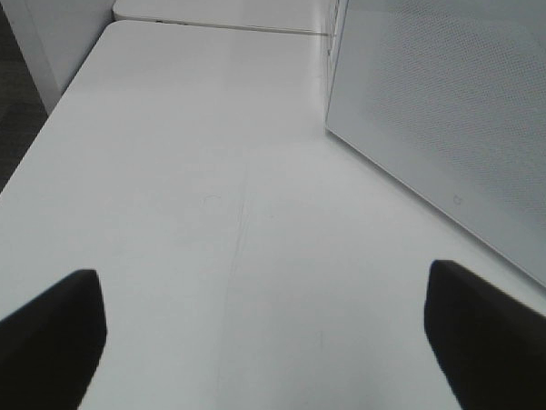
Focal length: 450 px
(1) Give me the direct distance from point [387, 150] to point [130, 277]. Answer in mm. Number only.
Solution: 280
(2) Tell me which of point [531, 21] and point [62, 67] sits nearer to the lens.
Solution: point [531, 21]
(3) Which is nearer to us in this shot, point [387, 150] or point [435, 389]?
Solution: point [435, 389]
